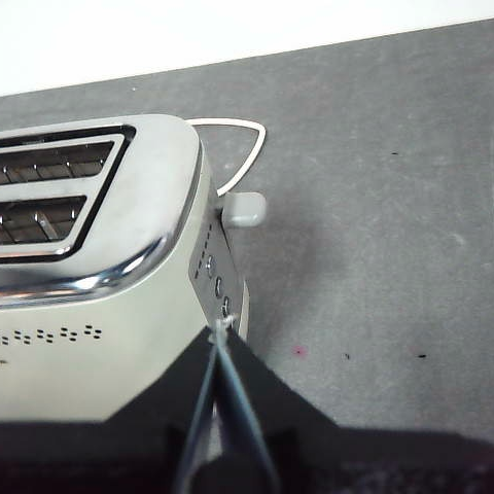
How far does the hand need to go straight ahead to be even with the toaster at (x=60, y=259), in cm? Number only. 9.6
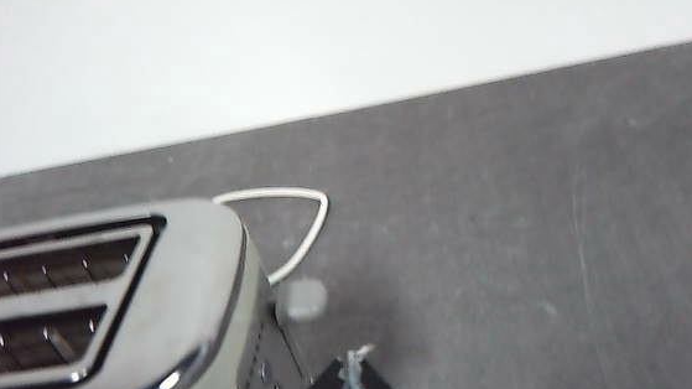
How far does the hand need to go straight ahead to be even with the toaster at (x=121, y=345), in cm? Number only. 9.6
